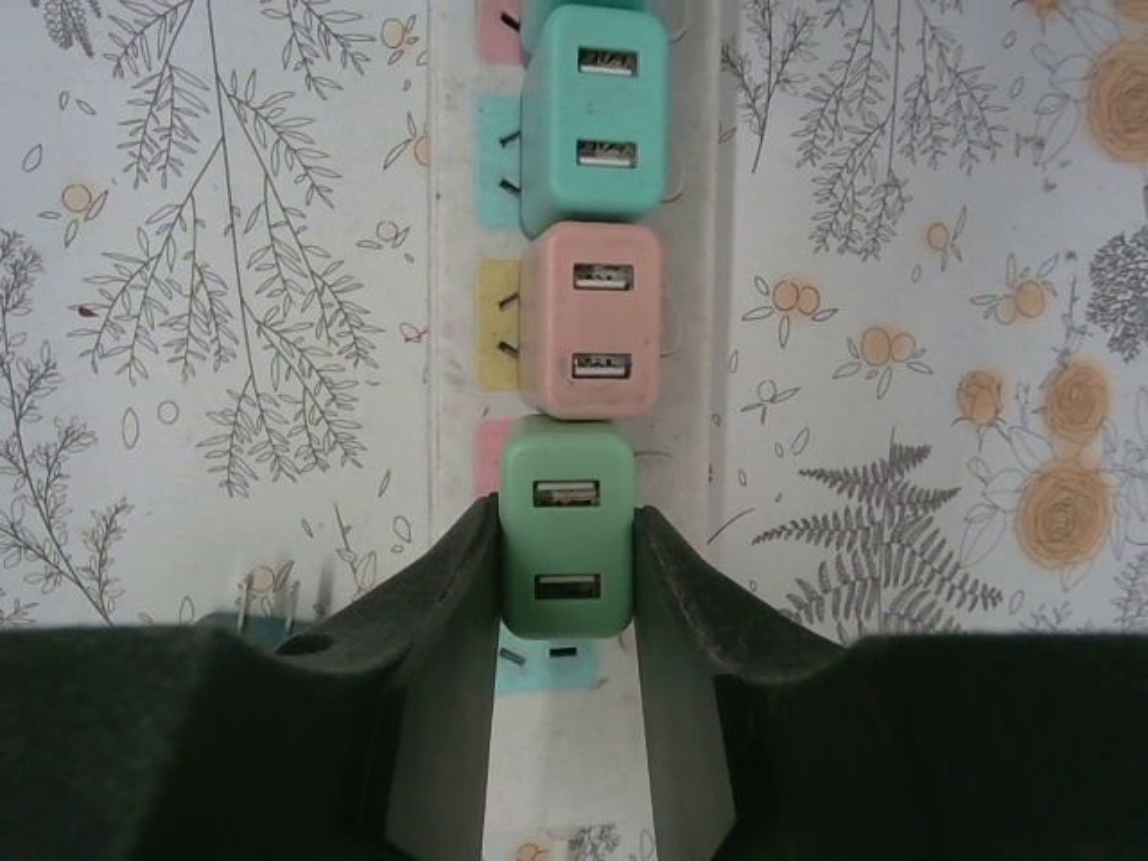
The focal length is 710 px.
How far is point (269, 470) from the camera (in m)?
0.208
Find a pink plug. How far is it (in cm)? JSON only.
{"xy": [587, 277], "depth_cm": 14.2}
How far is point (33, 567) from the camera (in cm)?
19.9
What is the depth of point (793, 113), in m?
0.225
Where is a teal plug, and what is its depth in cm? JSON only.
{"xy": [564, 470], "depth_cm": 13.7}
